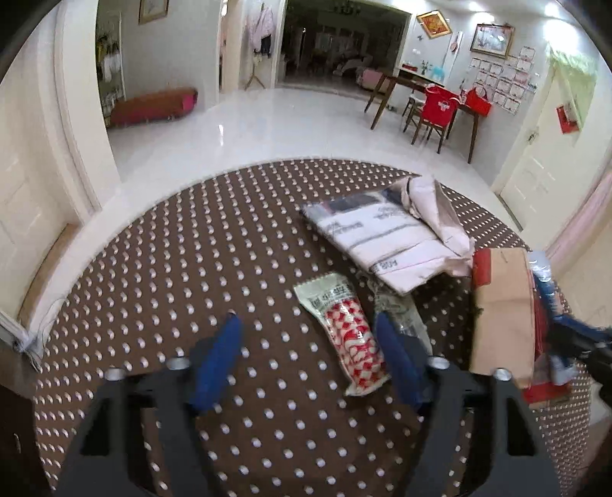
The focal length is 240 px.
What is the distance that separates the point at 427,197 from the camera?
7.27 inches

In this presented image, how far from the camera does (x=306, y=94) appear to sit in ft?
11.096

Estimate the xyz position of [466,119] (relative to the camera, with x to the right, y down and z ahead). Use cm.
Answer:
(233.6, -192.6, 251.5)

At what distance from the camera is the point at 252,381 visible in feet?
0.350

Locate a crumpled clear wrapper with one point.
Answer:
[401, 318]

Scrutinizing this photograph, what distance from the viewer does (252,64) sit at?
10.372ft

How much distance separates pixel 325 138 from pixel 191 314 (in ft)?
7.522

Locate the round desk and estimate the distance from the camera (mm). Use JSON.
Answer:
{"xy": [160, 291], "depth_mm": 131}

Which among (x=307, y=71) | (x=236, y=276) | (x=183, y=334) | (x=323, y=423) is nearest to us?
(x=323, y=423)

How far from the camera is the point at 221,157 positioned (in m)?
1.665

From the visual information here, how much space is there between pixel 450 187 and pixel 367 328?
7.645 feet

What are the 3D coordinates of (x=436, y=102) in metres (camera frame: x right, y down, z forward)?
(1.439, -1.636, 1.971)

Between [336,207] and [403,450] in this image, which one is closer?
[403,450]

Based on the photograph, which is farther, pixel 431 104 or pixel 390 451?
pixel 431 104

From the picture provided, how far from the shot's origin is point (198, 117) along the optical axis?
2.299 m

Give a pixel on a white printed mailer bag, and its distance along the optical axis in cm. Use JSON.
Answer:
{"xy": [386, 241], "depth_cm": 15.6}

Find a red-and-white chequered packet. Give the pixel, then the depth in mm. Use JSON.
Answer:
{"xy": [350, 336], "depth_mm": 121}

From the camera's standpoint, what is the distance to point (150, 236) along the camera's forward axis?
0.518 ft

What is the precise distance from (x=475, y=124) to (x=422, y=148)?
38.26 inches

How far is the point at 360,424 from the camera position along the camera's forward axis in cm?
9.6

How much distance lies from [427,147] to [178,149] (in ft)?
9.147
